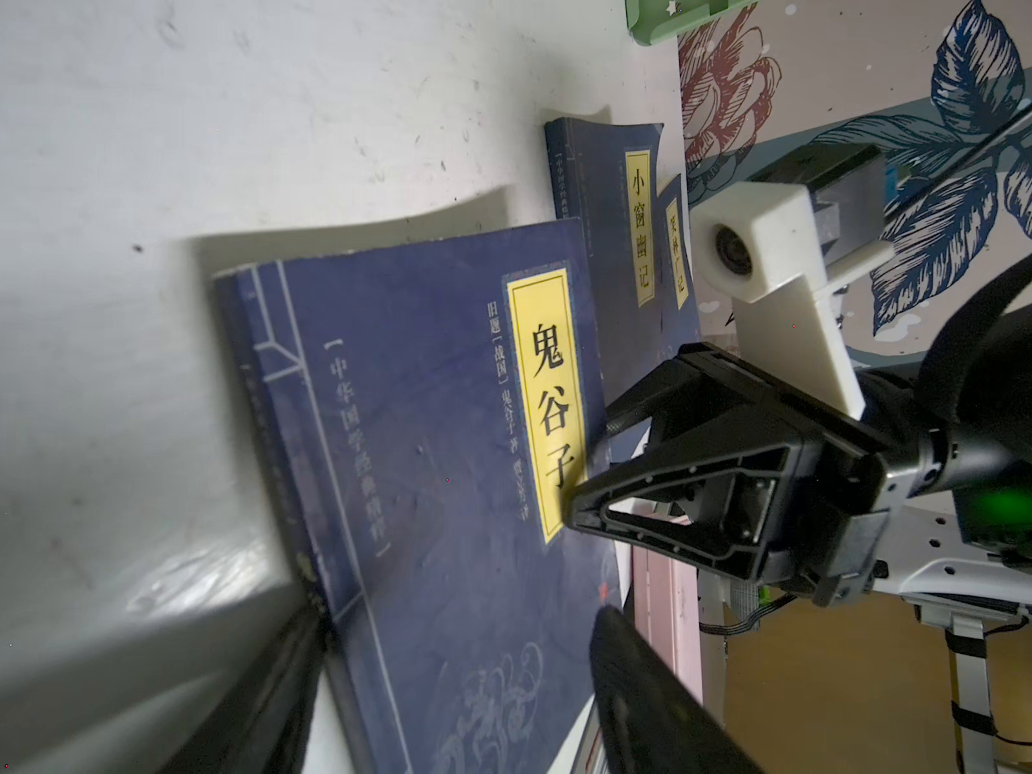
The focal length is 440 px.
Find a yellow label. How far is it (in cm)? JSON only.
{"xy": [538, 294], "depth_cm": 15.4}
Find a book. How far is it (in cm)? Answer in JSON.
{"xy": [418, 361], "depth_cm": 11.2}
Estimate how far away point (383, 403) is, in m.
0.103
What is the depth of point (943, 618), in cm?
60.8
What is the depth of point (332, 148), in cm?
10.4
